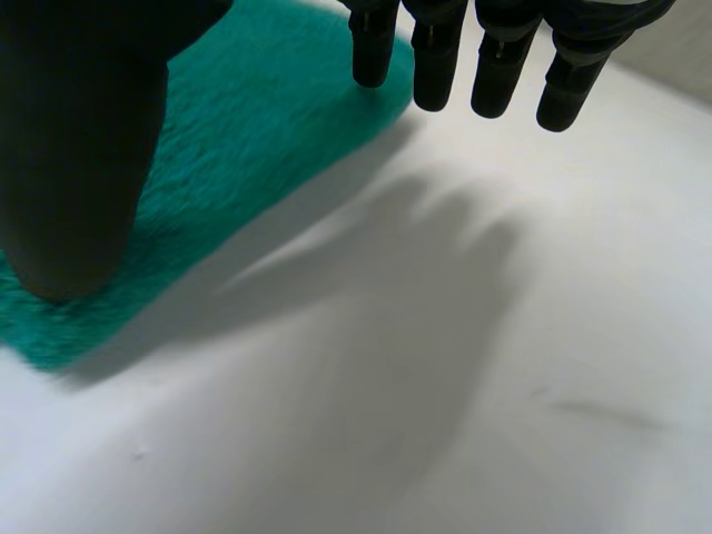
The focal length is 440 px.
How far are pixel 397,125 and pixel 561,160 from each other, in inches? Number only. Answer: 4.2
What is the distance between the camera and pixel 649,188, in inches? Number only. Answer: 10.6
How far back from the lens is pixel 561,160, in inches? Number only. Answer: 10.6
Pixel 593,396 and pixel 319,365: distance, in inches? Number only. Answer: 3.6
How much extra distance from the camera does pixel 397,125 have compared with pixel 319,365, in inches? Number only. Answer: 4.7
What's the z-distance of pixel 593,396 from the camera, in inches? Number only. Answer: 5.6
